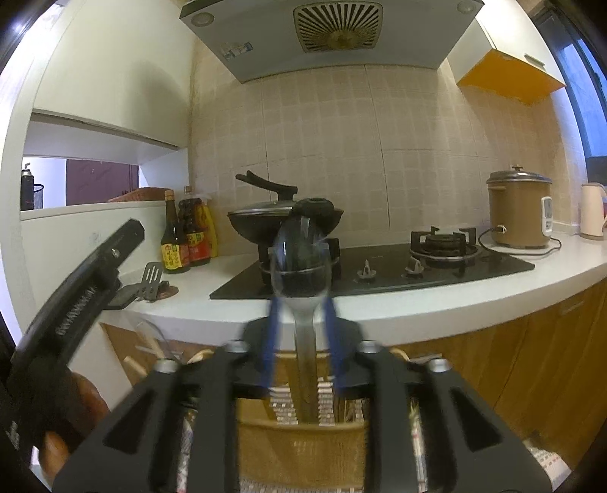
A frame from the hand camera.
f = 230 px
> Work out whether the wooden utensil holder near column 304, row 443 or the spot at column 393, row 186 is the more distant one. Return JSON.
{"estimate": "spot at column 393, row 186"}
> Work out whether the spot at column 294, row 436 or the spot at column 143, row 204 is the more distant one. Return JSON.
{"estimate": "spot at column 143, row 204"}
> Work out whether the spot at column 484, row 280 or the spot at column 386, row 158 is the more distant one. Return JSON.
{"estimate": "spot at column 386, row 158"}
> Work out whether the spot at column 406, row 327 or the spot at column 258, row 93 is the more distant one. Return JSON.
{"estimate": "spot at column 258, row 93"}
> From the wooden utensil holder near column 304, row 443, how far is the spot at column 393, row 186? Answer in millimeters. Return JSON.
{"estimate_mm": 863}
